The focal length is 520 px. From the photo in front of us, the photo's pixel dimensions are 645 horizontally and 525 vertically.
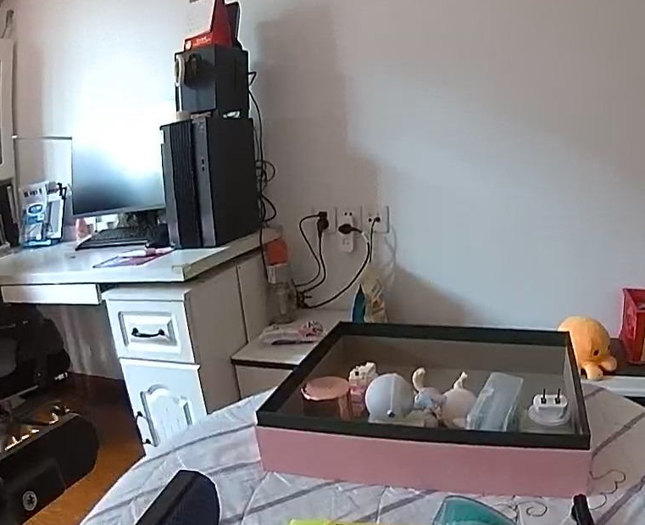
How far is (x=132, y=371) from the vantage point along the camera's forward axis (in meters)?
1.403

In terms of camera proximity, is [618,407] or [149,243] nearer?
[618,407]

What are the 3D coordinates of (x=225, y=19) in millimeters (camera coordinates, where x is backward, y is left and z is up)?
(-1455, 324, 737)

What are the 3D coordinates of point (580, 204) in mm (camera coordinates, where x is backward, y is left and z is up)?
(-1384, -737, 184)

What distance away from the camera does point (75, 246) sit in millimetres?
1855

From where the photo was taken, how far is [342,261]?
166.3cm

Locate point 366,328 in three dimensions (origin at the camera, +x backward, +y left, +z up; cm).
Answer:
(-63.1, -5.3, -8.0)

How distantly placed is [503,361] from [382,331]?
14.9 cm

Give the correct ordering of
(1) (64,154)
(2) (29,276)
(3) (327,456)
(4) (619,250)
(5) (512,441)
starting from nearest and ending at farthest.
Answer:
(5) (512,441) → (3) (327,456) → (4) (619,250) → (2) (29,276) → (1) (64,154)

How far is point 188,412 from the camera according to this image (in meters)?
1.367

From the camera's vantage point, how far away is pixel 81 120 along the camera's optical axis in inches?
79.00

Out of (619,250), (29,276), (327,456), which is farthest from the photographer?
(29,276)

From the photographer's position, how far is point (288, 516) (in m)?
0.370

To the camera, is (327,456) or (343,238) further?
(343,238)

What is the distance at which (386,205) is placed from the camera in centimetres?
159.9

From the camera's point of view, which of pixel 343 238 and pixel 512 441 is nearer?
pixel 512 441

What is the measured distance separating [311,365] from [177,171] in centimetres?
103.9

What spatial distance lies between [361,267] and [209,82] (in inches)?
29.08

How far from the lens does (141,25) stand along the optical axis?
71.70 inches

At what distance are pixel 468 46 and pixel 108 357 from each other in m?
1.950

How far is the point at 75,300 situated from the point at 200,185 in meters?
0.497

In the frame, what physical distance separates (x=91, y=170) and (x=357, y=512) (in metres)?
1.775

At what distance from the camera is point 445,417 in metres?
0.453
